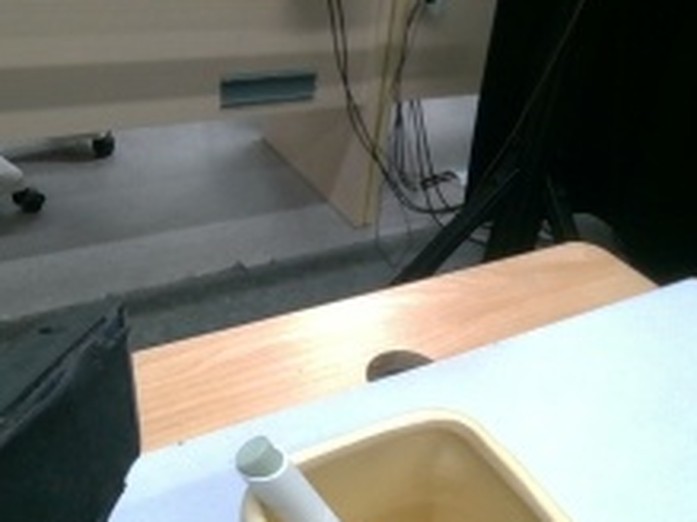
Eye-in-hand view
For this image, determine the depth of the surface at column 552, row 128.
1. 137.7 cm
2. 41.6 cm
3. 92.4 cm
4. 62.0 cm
1
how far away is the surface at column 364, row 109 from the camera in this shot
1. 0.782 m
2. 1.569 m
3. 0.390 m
2
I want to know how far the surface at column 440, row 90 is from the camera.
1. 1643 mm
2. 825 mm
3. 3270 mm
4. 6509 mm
1
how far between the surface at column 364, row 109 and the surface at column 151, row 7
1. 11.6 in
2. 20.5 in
2
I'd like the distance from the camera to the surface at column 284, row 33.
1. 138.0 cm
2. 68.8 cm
1
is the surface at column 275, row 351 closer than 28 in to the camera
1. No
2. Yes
2
